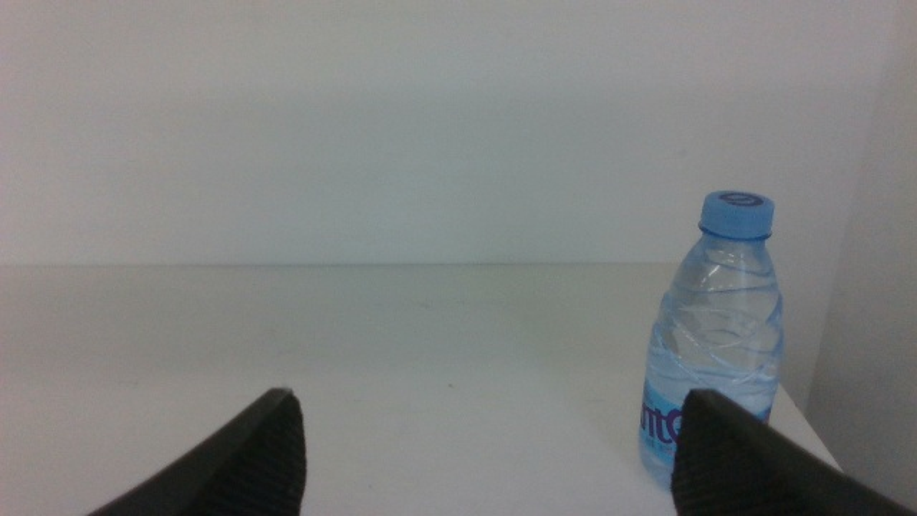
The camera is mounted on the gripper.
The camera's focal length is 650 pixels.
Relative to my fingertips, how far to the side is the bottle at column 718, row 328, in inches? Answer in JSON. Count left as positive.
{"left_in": -4.7}

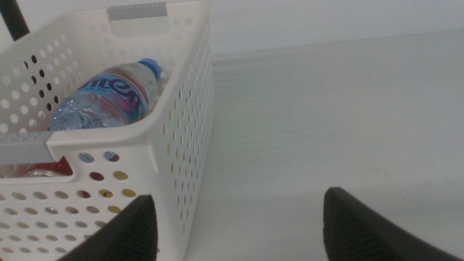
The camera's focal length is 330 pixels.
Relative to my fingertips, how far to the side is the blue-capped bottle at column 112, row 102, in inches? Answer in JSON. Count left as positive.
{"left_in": 4.5}

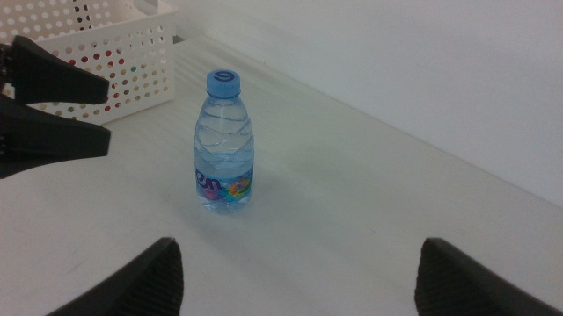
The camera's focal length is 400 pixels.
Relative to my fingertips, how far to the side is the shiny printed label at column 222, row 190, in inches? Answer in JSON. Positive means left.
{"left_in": 2.7}

